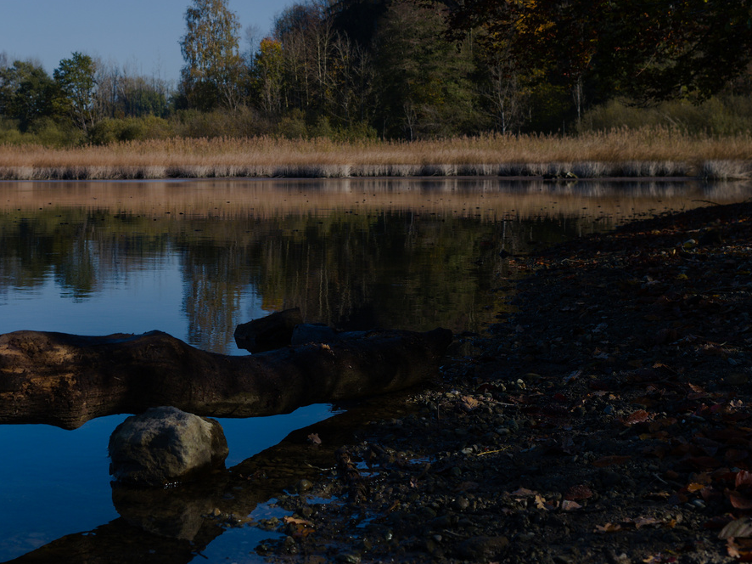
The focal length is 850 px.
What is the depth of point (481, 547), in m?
2.922
